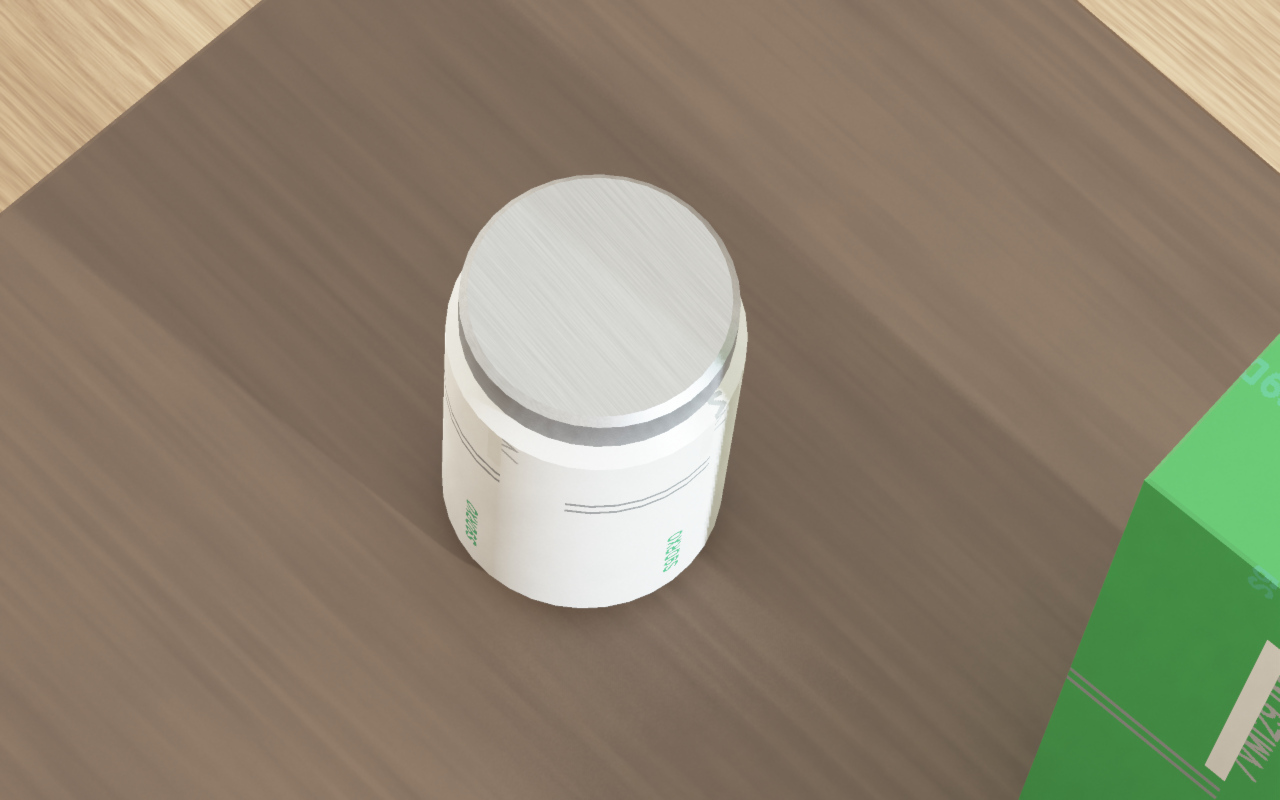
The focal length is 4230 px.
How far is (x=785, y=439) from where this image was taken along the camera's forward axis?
112.6 cm

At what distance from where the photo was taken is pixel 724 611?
1.104m

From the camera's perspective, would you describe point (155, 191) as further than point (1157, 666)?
Yes

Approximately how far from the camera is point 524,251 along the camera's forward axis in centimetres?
101.8

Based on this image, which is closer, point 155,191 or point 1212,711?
point 1212,711

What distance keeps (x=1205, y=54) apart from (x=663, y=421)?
4.045 feet

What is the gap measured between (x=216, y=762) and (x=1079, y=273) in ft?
0.887

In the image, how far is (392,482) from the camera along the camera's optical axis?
1.115m

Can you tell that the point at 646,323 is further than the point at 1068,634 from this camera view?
No

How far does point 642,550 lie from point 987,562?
102 millimetres

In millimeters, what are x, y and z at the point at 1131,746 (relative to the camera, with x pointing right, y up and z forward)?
(117, -82, 1006)

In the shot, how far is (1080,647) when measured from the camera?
0.986 meters

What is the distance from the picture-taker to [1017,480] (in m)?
1.125

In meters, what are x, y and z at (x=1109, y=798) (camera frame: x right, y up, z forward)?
(0.115, -0.098, 1.038)

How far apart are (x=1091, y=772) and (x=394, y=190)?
0.849ft

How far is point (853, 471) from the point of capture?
44.22 inches

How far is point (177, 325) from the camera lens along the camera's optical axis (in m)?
1.131
